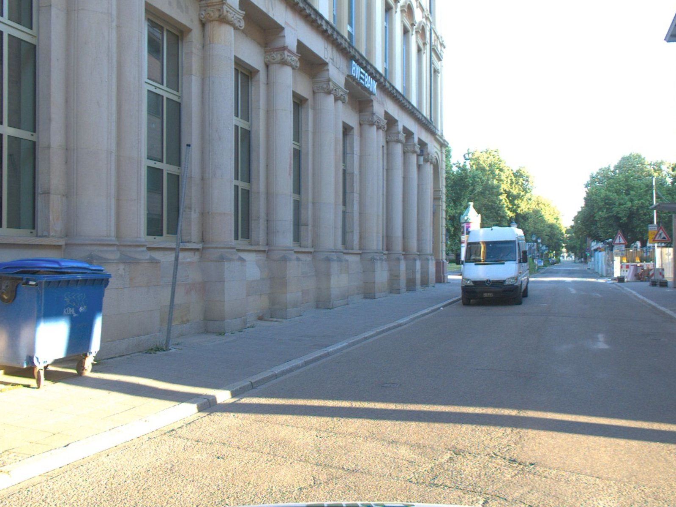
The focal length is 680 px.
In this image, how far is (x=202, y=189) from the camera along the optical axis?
12917mm

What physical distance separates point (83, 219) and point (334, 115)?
10.6m

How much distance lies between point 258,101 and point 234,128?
102 inches

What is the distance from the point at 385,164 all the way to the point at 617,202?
55.6 metres

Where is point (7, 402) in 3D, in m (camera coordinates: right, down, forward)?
(-3.34, 1.44, 6.85)

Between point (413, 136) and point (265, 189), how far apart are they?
1441 cm

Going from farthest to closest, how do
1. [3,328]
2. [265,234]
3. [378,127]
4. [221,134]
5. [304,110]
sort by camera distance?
[378,127] → [304,110] → [265,234] → [221,134] → [3,328]

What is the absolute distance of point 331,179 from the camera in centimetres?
1856

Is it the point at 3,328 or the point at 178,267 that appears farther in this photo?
the point at 178,267

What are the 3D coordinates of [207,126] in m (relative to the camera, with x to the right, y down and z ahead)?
(-2.49, -2.29, 12.91)

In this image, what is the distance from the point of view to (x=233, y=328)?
12795mm

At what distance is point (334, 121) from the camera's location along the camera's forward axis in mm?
18824

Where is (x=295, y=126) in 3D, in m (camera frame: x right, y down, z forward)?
(-1.15, -3.29, 18.45)

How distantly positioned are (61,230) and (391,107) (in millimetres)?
17238

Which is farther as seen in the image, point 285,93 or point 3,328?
point 285,93

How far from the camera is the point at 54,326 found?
7528mm

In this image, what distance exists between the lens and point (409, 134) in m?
28.7

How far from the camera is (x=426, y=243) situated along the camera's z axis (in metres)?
31.6

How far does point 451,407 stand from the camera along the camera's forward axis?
23.4 ft

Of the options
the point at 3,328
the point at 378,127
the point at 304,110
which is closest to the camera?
the point at 3,328

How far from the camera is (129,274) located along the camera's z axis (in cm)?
978

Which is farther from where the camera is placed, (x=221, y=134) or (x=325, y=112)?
(x=325, y=112)

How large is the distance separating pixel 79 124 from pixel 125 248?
180 cm
